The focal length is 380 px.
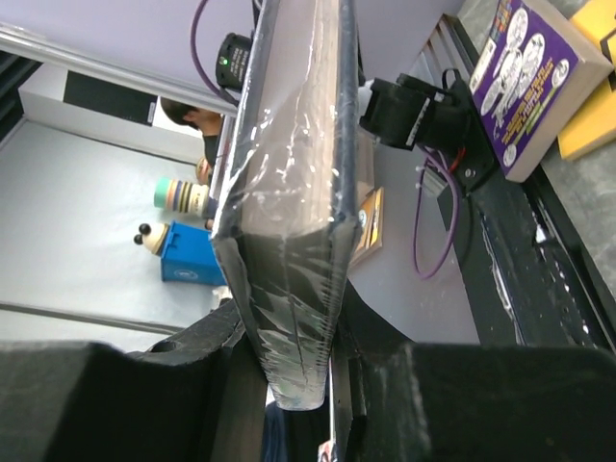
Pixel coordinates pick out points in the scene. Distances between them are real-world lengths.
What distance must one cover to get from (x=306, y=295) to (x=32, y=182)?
3.492 metres

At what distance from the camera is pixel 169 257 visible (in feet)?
8.051

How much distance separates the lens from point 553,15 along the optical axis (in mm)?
374

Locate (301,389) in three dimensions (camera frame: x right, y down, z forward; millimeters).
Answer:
(-4, 51, 120)

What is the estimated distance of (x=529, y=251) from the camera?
1.232 ft

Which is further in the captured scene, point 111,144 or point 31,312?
point 111,144

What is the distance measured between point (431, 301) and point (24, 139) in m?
3.646

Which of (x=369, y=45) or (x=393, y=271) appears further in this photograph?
(x=369, y=45)

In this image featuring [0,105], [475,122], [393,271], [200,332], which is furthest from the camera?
[0,105]

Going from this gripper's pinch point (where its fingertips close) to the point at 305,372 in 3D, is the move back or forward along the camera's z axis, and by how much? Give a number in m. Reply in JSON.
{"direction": "back", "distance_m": 0.044}

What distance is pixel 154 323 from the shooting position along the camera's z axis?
250.7 centimetres

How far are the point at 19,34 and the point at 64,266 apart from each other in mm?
2227

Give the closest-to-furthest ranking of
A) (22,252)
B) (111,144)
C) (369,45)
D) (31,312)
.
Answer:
(369,45) → (31,312) → (22,252) → (111,144)

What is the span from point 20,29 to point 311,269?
927 mm

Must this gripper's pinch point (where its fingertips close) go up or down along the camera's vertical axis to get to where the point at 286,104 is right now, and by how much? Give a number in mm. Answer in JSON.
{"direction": "up", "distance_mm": 42}

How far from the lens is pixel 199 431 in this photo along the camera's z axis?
6.1cm

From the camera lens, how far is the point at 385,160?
78.1cm

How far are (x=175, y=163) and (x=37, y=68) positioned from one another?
51.02 inches

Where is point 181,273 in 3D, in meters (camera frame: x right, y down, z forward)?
(-0.928, 0.311, 2.614)

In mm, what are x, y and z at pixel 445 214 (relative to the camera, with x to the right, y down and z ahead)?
(182, -21, 528)

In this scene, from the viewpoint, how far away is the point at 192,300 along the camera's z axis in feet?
8.858

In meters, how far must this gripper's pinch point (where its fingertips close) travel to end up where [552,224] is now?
0.317

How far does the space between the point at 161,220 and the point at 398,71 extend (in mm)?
2663

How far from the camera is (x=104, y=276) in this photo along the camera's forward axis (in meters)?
2.573

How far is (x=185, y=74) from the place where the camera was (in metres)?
0.763

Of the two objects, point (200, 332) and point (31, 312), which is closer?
point (200, 332)

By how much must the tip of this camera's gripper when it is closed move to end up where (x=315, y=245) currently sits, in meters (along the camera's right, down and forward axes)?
(0.005, -0.016, -0.091)
